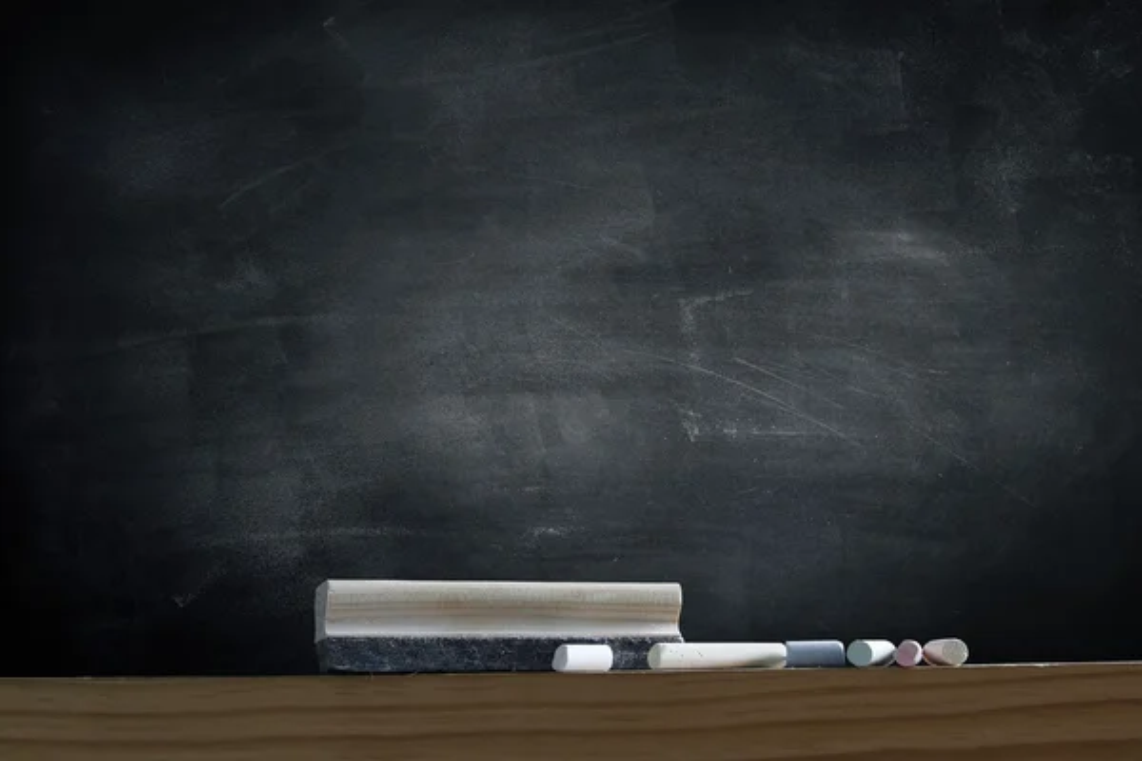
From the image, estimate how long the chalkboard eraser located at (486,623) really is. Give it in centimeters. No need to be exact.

roughly 14 cm

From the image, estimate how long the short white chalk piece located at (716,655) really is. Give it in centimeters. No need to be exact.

roughly 5 cm

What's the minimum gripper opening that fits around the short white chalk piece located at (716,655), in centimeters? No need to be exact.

roughly 1 cm

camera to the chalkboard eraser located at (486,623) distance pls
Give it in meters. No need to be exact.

roughly 1.01 m

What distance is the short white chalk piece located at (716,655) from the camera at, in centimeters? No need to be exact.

roughly 103 cm

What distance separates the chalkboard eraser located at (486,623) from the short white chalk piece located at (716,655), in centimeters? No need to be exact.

roughly 9 cm

